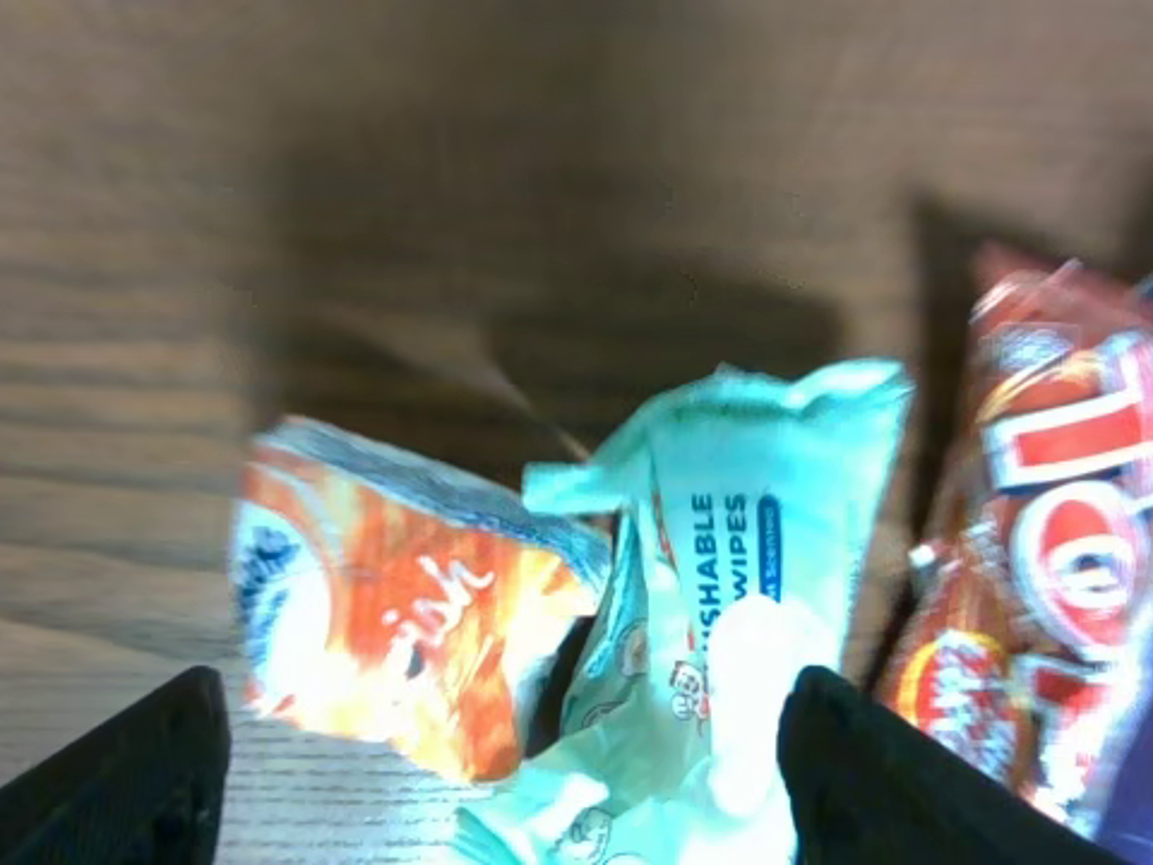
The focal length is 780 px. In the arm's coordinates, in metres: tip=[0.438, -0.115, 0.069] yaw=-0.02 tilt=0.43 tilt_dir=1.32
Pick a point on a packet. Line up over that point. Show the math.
Packet: pixel (414, 589)
Where the gripper would land: (474, 621)
Error right in the image ~ -0.011 m
Error up in the image ~ 0.006 m
Image right, in the arm's axes = (cos(yaw), sin(yaw)) = (cos(-0.02), sin(-0.02)) = (1.000, -0.020)
Image up, in the arm's axes = (-sin(yaw), cos(yaw)) = (0.020, 1.000)
Move = error right * image right + error up * image up = -0.011 * (1.000, -0.020) + 0.006 * (0.020, 1.000) = (-0.011, 0.006) m
Target = tip + move = (0.438, -0.115) + (-0.011, 0.006) = (0.427, -0.109) m
Distance to move = sqrt((-0.011)**2 + 0.006**2) = 0.013 m
Lined up before moving (within 0.02 m)? 0.013 < 0.02, so yes
